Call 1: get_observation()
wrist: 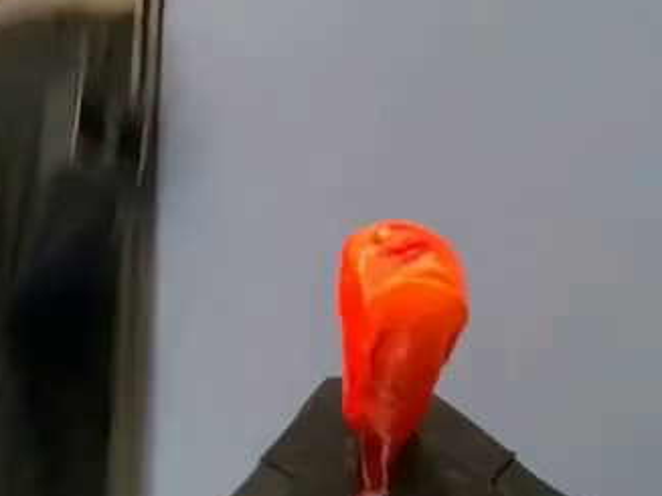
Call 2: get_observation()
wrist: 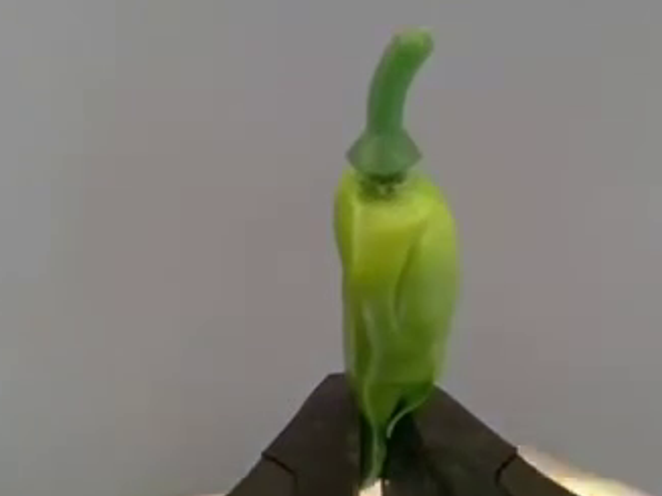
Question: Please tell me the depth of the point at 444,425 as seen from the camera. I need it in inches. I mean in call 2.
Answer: 3

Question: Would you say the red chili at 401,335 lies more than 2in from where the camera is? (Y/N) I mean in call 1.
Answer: Y

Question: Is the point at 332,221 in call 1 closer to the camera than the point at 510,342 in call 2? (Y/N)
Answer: N

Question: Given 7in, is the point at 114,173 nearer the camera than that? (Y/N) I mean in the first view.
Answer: N

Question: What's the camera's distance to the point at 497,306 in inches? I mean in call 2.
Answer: 10

